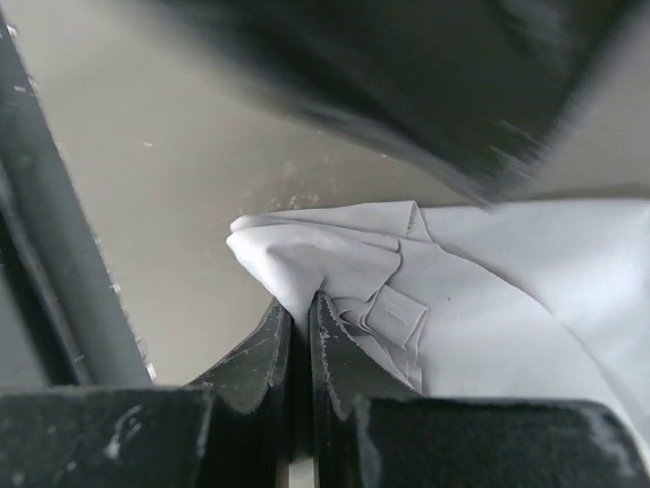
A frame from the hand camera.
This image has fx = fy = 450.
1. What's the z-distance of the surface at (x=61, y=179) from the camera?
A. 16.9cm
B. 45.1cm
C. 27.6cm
A
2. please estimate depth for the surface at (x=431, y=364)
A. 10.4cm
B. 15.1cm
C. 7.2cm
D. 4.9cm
B
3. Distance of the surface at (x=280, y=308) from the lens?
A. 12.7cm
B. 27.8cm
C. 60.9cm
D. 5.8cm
A
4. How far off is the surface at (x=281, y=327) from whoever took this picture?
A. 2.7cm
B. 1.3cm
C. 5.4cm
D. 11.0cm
D
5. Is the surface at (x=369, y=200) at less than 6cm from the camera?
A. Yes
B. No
B
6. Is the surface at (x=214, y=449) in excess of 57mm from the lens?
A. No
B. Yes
A
